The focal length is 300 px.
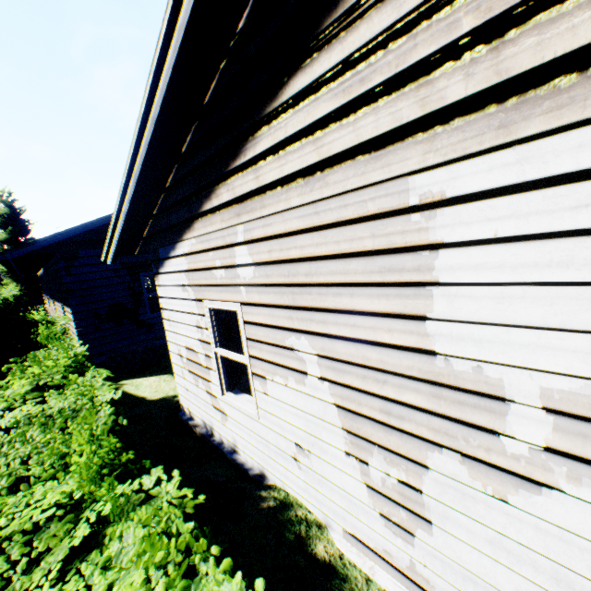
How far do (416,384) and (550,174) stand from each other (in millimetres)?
1460

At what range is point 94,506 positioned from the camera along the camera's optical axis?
2078 millimetres

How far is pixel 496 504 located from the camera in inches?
74.3

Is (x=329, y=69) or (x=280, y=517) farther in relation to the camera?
(x=280, y=517)

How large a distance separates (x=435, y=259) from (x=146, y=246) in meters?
5.71

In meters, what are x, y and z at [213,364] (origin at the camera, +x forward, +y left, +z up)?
(4.68, 1.29, -1.09)

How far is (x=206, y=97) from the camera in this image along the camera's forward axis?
3.36 m

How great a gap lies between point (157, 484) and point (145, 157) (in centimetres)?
416

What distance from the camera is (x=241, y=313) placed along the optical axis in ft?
12.2

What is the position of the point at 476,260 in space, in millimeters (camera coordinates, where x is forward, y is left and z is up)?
(1697, -1042, 199)

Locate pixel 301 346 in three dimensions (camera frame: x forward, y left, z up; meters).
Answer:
(3.00, -0.06, -0.52)

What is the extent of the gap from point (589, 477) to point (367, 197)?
2.02m

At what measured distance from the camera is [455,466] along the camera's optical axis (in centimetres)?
204

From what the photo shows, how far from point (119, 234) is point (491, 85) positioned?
18.5 feet

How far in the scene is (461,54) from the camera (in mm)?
1562

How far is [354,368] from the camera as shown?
2.54 m

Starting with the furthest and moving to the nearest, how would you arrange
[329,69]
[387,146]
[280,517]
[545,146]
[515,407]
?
[280,517]
[329,69]
[387,146]
[515,407]
[545,146]

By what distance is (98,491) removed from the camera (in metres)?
1.96

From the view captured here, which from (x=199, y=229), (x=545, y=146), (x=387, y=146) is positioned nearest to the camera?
(x=545, y=146)

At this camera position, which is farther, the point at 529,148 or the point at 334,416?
the point at 334,416

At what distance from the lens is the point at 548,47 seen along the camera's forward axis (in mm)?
1325

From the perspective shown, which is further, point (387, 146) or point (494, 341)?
point (387, 146)

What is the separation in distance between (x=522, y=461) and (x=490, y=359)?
24.2 inches
